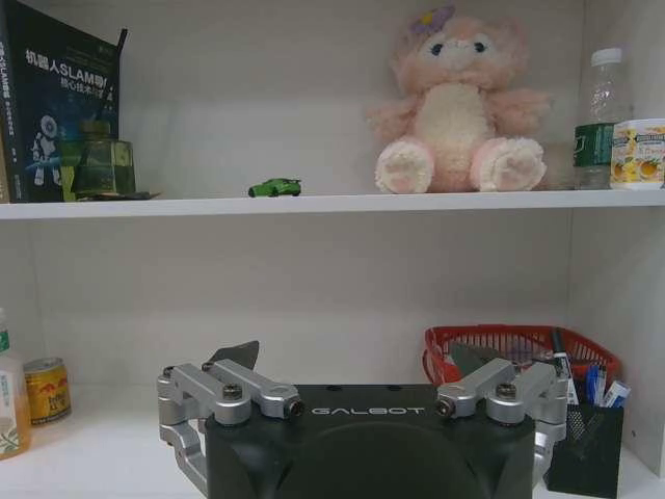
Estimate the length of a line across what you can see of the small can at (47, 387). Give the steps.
True size ≈ 9.7 cm
Edge pixels: (44, 359), (52, 421)
Size in the image = √((52 − 44)² + (421 − 359)²) = 63 px
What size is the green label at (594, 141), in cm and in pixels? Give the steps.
True size ≈ 5.3 cm
Edge pixels: (594, 124), (594, 165)
Size in the image = 165 − 124 = 41 px
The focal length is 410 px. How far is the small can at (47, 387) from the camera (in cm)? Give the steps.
Distance from the camera = focal length × true size / size in the image = 410 × 9.7 / 63 = 63.1 cm
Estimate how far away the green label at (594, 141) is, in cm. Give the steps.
Distance from the camera = focal length × true size / size in the image = 410 × 5.3 / 41 = 53.0 cm
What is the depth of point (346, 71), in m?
0.666
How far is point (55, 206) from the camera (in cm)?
48.3
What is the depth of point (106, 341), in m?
0.762
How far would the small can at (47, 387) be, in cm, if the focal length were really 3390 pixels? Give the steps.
Distance from the camera = focal length × true size / size in the image = 3390 × 9.7 / 63 = 522.0 cm
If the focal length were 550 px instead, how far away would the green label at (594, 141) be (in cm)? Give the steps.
Distance from the camera = focal length × true size / size in the image = 550 × 5.3 / 41 = 71.1 cm
